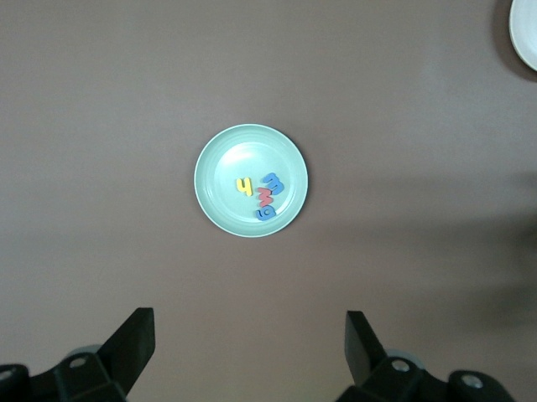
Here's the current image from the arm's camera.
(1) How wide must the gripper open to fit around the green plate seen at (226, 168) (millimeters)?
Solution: About 201 mm
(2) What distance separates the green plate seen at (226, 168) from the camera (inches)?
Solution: About 23.1 in
